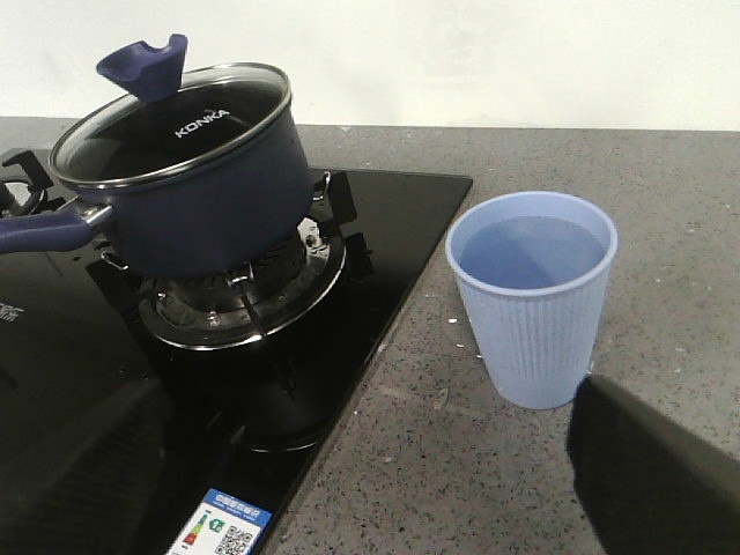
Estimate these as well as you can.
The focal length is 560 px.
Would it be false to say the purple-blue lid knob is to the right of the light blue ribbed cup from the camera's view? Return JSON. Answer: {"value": "yes"}
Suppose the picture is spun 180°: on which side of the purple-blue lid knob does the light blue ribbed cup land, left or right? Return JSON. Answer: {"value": "left"}
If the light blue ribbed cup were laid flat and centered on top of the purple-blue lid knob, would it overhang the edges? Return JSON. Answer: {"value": "yes"}
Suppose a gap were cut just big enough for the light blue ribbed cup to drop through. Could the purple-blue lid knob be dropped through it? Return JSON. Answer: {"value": "yes"}
